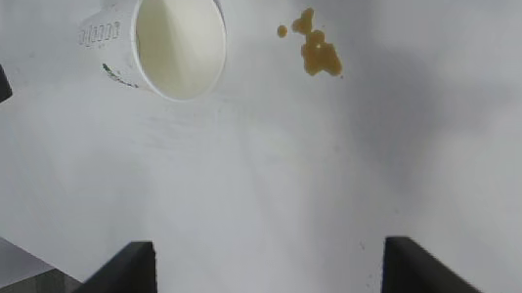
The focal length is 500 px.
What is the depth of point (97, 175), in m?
0.488
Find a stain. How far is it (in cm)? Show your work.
Position in the image: (320, 56)
Endpoints: (302, 13), (324, 71)
Span in pixels = √((324 - 302)² + (71 - 13)²) = 62 px
Real span ≈ 4.3 cm
Depth = focal length × real span / span in pixels = 500 × 4.3 / 62 = 34.7 cm
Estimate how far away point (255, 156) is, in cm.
37.8
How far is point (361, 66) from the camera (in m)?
0.324
